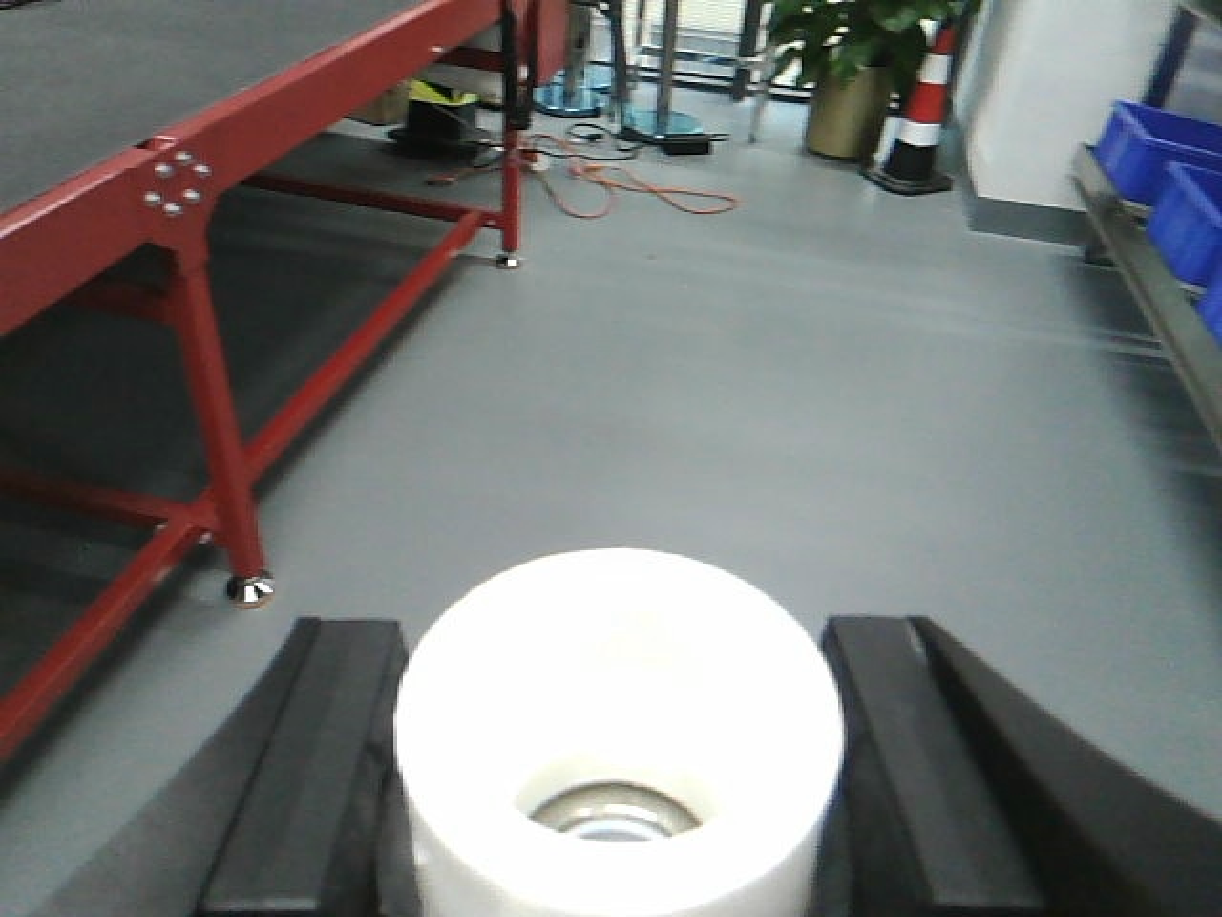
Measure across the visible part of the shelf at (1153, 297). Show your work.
True size ≈ 10.2 cm
Endpoints: (1139, 306), (1180, 283)
Size in the image = sqrt((1180 - 1139)^2 + (306 - 283)^2) = 47 px
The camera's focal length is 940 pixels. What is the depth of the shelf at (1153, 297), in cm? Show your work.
Depth = focal length * true size / size in the image = 940 * 10.2 / 47 = 204.0 cm
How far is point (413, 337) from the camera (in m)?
2.308
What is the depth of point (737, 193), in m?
3.163
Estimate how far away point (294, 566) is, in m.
1.670
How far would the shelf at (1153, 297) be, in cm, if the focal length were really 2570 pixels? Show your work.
Depth = focal length * true size / size in the image = 2570 * 10.2 / 47 = 557.7 cm
